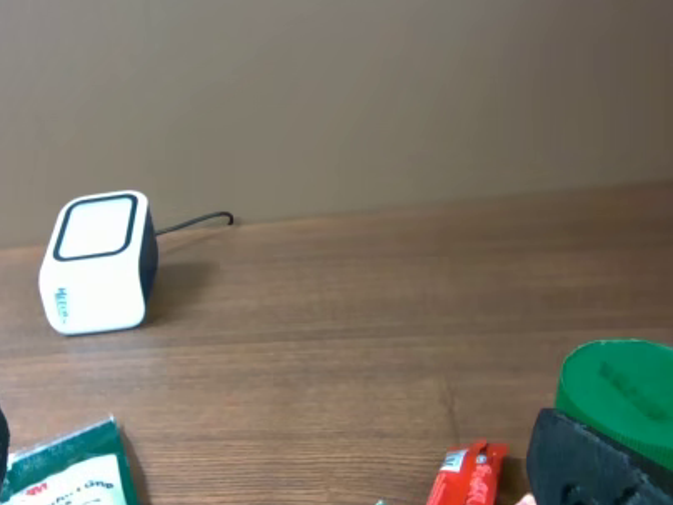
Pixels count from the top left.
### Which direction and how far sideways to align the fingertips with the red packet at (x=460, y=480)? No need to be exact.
Right by 9 cm.

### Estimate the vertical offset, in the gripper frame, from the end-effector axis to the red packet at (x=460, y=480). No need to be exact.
Down by 15 cm.

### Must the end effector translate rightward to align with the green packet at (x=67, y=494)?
No.

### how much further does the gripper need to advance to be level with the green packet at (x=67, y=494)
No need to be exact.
~13 cm.

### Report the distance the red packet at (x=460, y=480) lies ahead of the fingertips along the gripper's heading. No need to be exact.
~12 cm.

